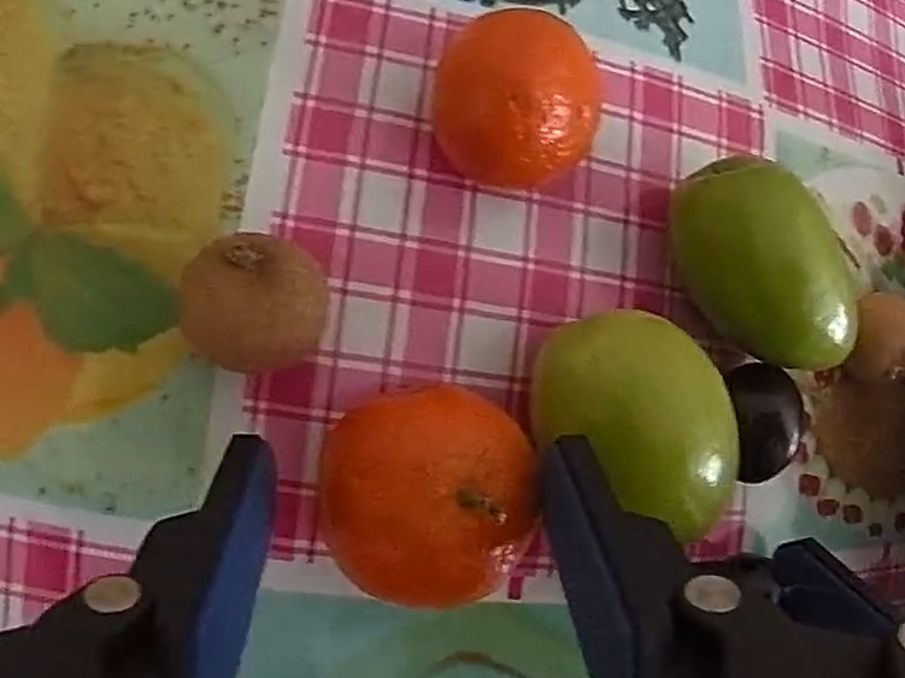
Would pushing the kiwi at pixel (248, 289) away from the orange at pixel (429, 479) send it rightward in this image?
no

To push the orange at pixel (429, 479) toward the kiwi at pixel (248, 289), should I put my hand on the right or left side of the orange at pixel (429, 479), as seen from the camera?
right

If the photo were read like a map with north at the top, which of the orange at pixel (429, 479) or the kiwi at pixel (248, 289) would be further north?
the kiwi

